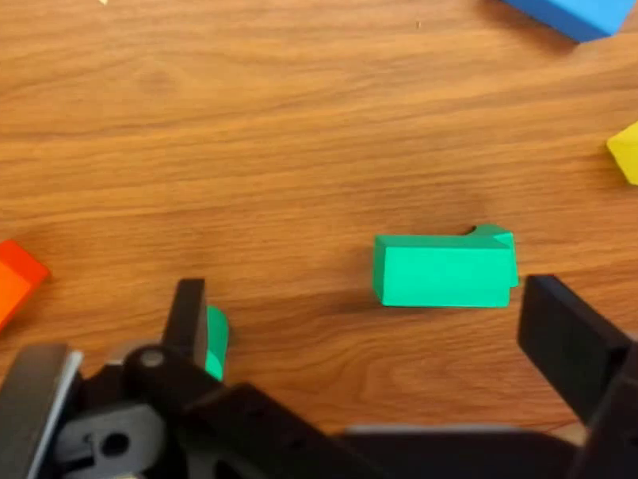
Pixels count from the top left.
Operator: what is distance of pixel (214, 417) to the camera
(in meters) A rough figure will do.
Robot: Close to 0.09 m.
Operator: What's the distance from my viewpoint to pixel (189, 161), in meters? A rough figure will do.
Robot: Estimated at 0.33 m.
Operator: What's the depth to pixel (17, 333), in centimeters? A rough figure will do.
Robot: Around 34 cm.
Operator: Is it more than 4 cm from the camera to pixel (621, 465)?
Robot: yep
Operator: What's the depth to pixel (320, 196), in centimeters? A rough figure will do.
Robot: Depth: 34 cm.
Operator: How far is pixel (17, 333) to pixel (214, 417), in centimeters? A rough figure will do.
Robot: roughly 30 cm
